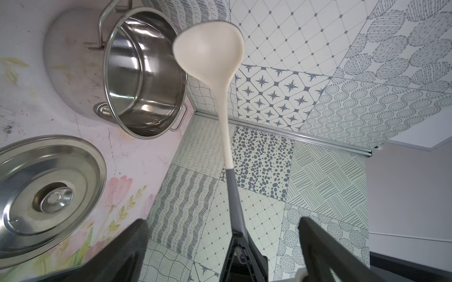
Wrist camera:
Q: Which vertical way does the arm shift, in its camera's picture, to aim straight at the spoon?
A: Go up to aim at the spoon.
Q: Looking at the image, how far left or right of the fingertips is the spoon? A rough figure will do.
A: Approximately 14 mm to the left.
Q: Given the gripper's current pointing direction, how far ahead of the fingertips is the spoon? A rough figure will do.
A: I'd say 130 mm.
